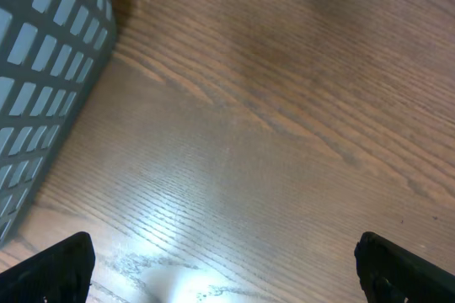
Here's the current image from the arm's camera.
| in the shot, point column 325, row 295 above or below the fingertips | below |
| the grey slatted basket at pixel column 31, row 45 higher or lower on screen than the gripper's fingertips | higher |
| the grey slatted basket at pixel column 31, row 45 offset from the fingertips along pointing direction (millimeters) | 118 |
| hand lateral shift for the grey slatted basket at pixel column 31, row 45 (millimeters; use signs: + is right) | -123 |
